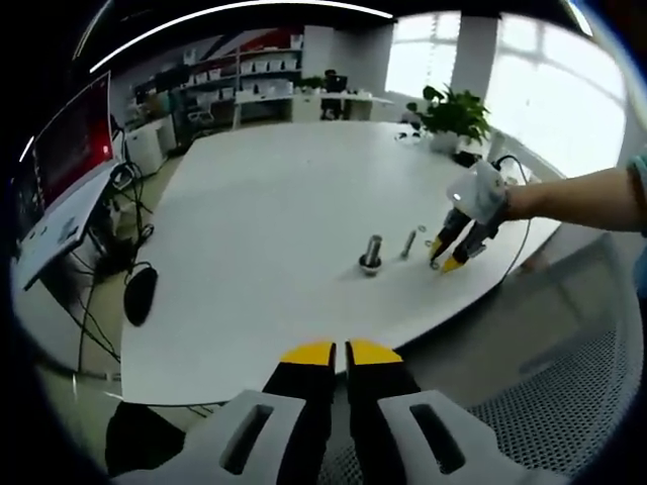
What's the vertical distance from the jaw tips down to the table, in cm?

14.9 centimetres

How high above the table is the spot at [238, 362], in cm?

0.0 centimetres

